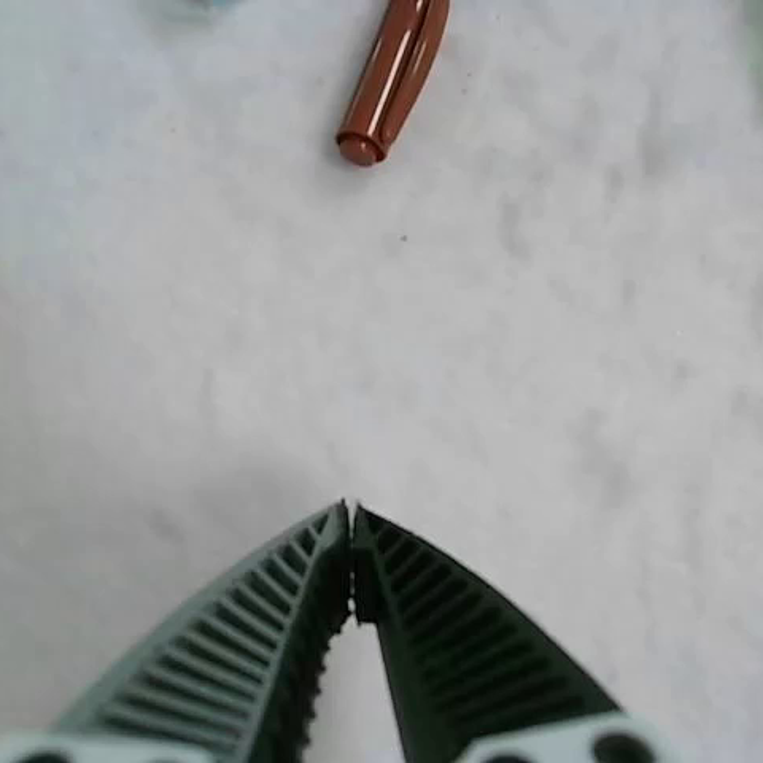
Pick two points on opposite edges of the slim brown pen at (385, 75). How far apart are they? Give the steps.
Physical size: about 1.3 cm
Edge pixels: (364, 67), (421, 90)
Apparent size = sqrt((421 - 364)^2 + (90 - 67)^2) = 61 px
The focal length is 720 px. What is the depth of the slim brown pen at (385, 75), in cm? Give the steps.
Distance = focal length * physical size / apparent size = 720 * 1.3 / 61 = 15.3 cm
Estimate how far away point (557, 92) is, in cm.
15.9
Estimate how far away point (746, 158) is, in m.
0.15
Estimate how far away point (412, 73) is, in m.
0.15
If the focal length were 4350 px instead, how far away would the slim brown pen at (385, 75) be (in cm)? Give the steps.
Distance = focal length * physical size / apparent size = 4350 * 1.3 / 61 = 92.7 cm
